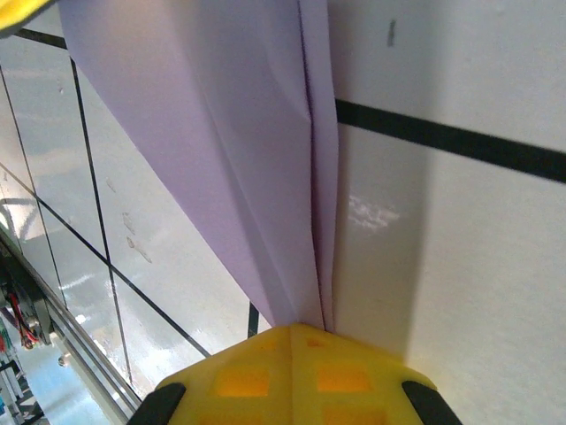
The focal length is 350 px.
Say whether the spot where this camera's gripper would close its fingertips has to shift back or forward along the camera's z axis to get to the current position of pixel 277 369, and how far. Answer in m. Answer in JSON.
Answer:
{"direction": "back", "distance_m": 0.025}

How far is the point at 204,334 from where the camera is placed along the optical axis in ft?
0.424

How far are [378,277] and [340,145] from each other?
2.7cm

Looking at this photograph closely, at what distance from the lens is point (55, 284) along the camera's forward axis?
27.5 cm

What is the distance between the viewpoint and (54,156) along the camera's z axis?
0.178m

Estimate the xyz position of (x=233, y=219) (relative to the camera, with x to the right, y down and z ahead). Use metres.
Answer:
(-0.013, 0.001, 0.094)

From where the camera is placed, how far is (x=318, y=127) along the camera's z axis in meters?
0.068

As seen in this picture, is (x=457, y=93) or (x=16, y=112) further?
(x=16, y=112)

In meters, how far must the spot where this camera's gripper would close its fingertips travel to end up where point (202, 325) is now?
0.048

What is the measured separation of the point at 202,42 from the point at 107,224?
11.0 cm

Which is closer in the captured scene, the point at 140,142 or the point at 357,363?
the point at 357,363

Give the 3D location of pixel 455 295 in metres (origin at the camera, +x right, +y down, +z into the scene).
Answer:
(0.030, 0.014, 0.061)

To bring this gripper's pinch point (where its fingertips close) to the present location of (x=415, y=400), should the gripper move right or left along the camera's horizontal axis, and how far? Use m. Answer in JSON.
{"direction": "right", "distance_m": 0.020}

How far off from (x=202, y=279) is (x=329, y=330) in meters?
0.051

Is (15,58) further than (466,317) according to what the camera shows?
Yes

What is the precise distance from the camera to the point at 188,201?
106 millimetres

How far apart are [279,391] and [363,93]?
0.177 ft

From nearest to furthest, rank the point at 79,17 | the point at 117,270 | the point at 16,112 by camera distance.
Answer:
1. the point at 79,17
2. the point at 117,270
3. the point at 16,112

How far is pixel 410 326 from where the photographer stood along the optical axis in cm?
6.9

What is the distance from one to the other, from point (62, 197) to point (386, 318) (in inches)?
7.41

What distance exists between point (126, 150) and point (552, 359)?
5.09 inches

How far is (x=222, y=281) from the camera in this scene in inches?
4.33

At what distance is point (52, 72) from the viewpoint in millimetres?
145

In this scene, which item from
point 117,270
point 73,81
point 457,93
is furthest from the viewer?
point 117,270

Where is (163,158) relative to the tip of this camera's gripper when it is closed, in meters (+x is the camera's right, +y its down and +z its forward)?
(-0.040, -0.052, 0.017)

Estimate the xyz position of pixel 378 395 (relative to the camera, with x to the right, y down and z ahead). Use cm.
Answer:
(1.6, 3.0, 5.9)

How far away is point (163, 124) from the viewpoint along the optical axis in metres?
0.104
